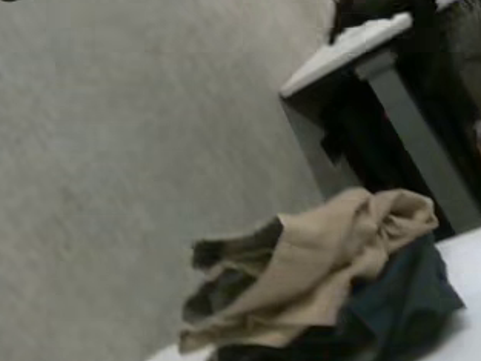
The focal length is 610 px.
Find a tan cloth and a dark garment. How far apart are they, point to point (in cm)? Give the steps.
Tan cloth: at (340, 241), depth ~ 55.7 cm
Dark garment: at (394, 317), depth ~ 53.3 cm
Gap across the image ~ 7.7 cm
Depth gap = 55.7 - 53.3 = 2.4 cm
Distance = sqrt(gap across the image**2 + depth gap**2) = sqrt(7.7**2 + 2.4**2) = 8.1 cm
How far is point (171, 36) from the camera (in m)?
1.43
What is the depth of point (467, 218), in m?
1.68
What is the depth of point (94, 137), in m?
1.06
